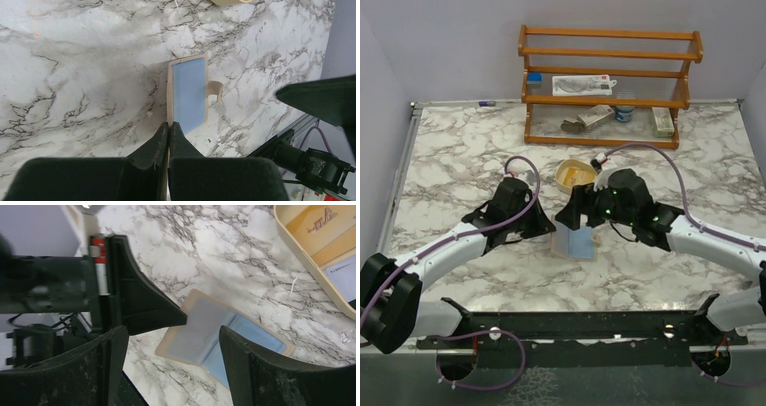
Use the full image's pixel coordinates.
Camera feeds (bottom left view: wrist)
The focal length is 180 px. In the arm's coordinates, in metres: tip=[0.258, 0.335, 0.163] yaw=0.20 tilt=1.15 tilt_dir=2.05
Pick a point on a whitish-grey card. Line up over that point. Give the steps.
Whitish-grey card: pixel (342, 276)
Going straight down, the gripper lands at: (227, 335)
Offset right in the image ≈ 0.139 m
Offset up in the image ≈ 0.062 m
Image right, in the arm's axes = (cos(yaw), sin(yaw)) = (cos(0.20), sin(0.20)) = (0.980, 0.199)
Image up, in the arm's axes = (-sin(yaw), cos(yaw)) = (-0.199, 0.980)
Move = offset right * image right + offset up * image up = 0.139 * (0.980, 0.199) + 0.062 * (-0.199, 0.980) = (0.124, 0.088) m
Target = tip + move = (0.258, 0.335) + (0.124, 0.088) = (0.382, 0.423) m
Length of the move = sqrt(0.124^2 + 0.088^2) = 0.152 m
Lined up before moving (within 0.02 m)? 0.152 >= 0.02, so no
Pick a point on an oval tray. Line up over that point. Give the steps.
Oval tray: pixel (309, 264)
Going straight down, the gripper lands at: (227, 335)
Offset right in the image ≈ 0.108 m
Offset up in the image ≈ 0.077 m
Image right, in the arm's axes = (cos(yaw), sin(yaw)) = (cos(0.20), sin(0.20)) = (0.980, 0.199)
Image up, in the arm's axes = (-sin(yaw), cos(yaw)) = (-0.199, 0.980)
Move = offset right * image right + offset up * image up = 0.108 * (0.980, 0.199) + 0.077 * (-0.199, 0.980) = (0.091, 0.097) m
Target = tip + move = (0.258, 0.335) + (0.091, 0.097) = (0.349, 0.432) m
Length of the move = sqrt(0.091^2 + 0.097^2) = 0.133 m
Lined up before moving (within 0.02 m)? 0.133 >= 0.02, so no
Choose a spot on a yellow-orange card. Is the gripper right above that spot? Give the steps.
Yellow-orange card: pixel (319, 228)
Going straight down, the gripper lands at: (227, 335)
Offset right in the image ≈ 0.126 m
Offset up in the image ≈ 0.127 m
Image right, in the arm's axes = (cos(yaw), sin(yaw)) = (cos(0.20), sin(0.20)) = (0.980, 0.199)
Image up, in the arm's axes = (-sin(yaw), cos(yaw)) = (-0.199, 0.980)
Move = offset right * image right + offset up * image up = 0.126 * (0.980, 0.199) + 0.127 * (-0.199, 0.980) = (0.098, 0.150) m
Target = tip + move = (0.258, 0.335) + (0.098, 0.150) = (0.356, 0.485) m
Length of the move = sqrt(0.098^2 + 0.150^2) = 0.179 m
Lined up (within 0.02 m)? 0.179 >= 0.02, so no
